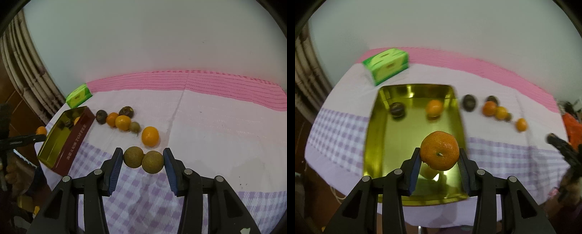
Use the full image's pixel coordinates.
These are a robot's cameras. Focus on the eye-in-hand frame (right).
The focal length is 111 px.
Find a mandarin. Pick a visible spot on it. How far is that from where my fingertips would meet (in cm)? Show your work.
Where the fingertips would meet: at (438, 151), depth ≈ 13.1 cm
Mandarin: at (439, 150), depth ≈ 9.9 cm
Forward = object depth − fingertip depth = 9.9 − 13.1 = -3.2 cm
Right of the fingertips ≈ 0.1 cm
Down from the fingertips ≈ -0.9 cm
Straight-line distance = √(forward² + right² + down²) = √((-3.2)² + 0.1² + (-0.9)²) = 3.3 cm
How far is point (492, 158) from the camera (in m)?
0.222
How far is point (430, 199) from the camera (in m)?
0.170
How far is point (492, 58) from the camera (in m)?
0.417
